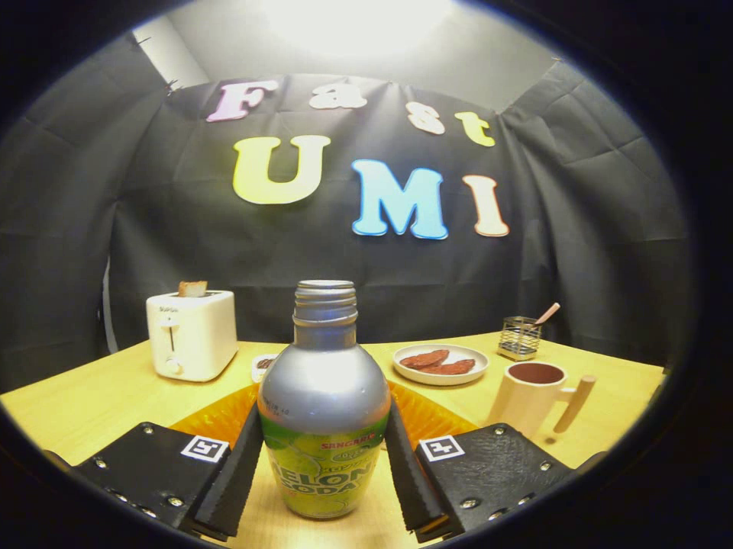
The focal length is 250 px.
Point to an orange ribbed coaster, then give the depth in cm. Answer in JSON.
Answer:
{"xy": [212, 418], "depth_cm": 7.8}

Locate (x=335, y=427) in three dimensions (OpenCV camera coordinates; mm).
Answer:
(-9, 68, 79)

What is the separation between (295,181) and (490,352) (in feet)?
2.404

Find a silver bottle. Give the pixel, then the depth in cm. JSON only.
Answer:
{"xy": [324, 396], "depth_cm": 8.4}

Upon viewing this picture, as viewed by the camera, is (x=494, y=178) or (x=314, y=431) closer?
(x=314, y=431)

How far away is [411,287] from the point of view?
0.729 m

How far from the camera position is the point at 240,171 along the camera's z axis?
2.017ft

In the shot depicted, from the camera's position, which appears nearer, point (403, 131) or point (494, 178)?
point (403, 131)

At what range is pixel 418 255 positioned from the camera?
0.740 meters

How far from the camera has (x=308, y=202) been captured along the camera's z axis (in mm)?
661

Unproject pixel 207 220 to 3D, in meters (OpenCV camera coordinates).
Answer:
(-0.437, -0.181, 0.585)

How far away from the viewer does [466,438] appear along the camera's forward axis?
2.66 inches

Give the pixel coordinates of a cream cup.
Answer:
(529, 398)

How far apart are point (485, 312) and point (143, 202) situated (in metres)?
1.217

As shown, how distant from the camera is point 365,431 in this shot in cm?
8.5

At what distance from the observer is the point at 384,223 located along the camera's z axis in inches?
28.08

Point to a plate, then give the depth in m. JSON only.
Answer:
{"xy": [442, 362], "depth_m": 0.478}

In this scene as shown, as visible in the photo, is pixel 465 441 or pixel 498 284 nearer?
pixel 465 441

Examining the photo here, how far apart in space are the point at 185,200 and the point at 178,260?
0.211 m

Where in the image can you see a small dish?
(264,367)

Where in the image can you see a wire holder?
[519,338]

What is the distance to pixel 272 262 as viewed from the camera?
63.2 centimetres

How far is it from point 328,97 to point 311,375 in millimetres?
1079
